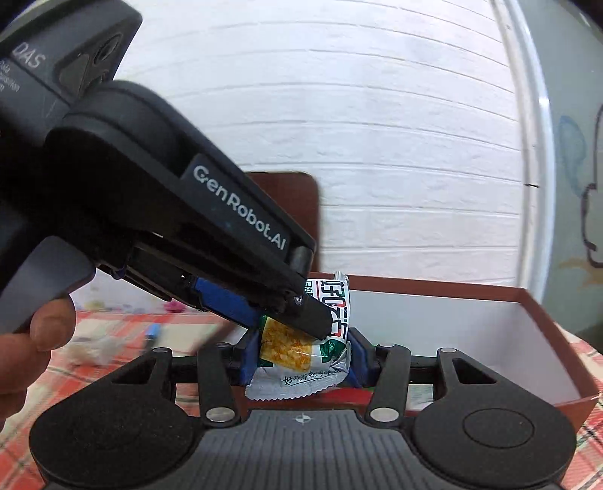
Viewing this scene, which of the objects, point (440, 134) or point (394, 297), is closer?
point (394, 297)

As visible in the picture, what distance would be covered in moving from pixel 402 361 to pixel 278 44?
0.524 meters

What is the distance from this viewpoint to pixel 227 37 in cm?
37.0

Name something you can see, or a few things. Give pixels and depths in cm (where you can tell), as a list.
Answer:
- clear bag (94, 347)
- blue marker (153, 334): 35.6 cm

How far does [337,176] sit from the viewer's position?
44.5cm

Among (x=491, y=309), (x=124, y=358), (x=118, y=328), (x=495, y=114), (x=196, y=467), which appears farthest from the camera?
(x=495, y=114)

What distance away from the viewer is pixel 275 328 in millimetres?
122

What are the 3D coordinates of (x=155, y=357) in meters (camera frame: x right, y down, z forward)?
(-0.050, 0.030, 0.079)

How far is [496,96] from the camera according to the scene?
16.09 inches

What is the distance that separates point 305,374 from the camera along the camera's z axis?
0.376 ft

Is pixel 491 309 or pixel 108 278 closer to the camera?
pixel 491 309

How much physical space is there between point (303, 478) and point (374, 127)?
1.605ft

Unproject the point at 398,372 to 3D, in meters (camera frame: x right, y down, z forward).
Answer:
(0.028, 0.032, 0.077)

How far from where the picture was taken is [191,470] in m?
0.038

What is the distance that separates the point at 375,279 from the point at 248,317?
0.164 m

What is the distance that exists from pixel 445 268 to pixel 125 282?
1.996ft

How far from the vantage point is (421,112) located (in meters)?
0.420

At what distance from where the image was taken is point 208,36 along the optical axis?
0.366 metres
